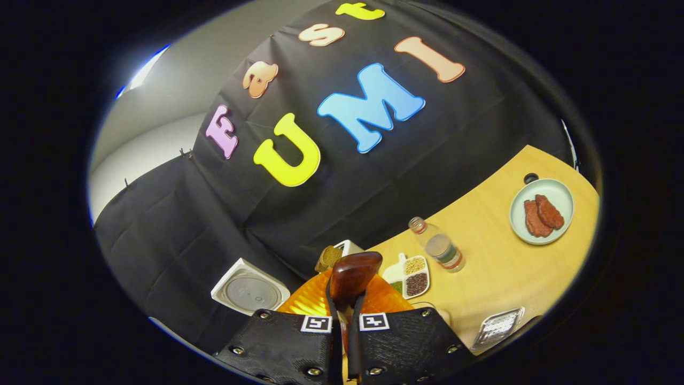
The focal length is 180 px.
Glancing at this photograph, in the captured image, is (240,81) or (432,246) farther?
(240,81)

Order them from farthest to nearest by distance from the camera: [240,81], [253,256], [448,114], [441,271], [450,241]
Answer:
[253,256] → [240,81] → [448,114] → [441,271] → [450,241]

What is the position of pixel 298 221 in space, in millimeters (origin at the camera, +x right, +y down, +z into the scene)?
(-231, 151, 861)

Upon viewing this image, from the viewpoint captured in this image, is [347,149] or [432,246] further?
[347,149]

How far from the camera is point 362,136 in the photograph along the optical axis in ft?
2.056

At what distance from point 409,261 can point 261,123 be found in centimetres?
90.3

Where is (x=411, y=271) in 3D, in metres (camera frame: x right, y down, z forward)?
(0.204, 0.258, 0.445)

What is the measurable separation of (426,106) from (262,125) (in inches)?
28.43

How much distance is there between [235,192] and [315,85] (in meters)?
0.734

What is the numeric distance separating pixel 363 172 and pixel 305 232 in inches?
18.60

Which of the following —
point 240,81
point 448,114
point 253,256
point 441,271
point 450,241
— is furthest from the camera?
point 253,256

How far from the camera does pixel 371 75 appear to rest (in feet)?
1.592

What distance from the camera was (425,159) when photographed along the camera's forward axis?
59.5 centimetres

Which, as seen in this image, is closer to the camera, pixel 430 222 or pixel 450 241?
pixel 450 241

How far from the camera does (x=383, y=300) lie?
88 mm

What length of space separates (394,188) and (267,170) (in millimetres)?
594

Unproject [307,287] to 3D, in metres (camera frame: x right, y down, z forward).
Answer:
(-0.025, 0.073, 0.103)

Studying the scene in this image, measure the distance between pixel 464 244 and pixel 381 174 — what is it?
0.433 m

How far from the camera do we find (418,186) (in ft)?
2.155

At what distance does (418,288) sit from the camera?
1.219 ft

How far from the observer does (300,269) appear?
0.940 metres

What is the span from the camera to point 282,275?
0.925 metres

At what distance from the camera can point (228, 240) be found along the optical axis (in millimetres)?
858
